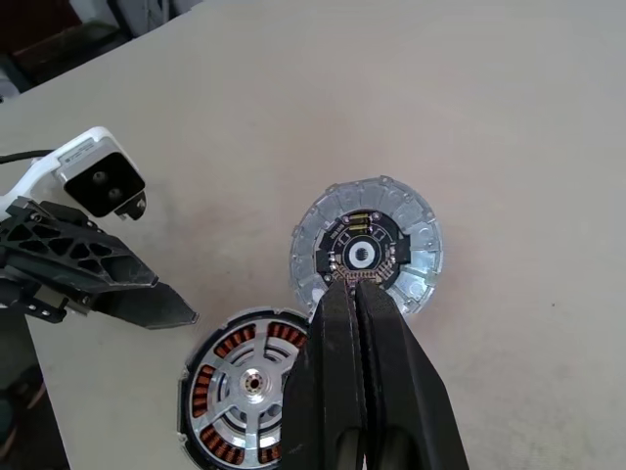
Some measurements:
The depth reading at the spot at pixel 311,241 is 23.4cm.
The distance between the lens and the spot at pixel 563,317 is 21.8cm.
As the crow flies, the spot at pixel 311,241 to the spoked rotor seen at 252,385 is 8.7cm.
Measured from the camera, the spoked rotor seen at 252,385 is 20.7cm away.
